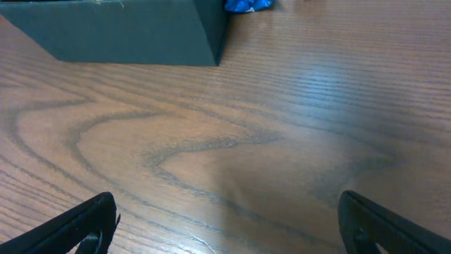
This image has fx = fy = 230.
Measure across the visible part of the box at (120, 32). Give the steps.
Physical size ≈ 21.2 cm
Edge pixels: (25, 32), (225, 32)
Apparent size = 225 - 25 = 200 px
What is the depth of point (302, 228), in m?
0.155
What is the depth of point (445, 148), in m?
0.160
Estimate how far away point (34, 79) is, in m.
0.273
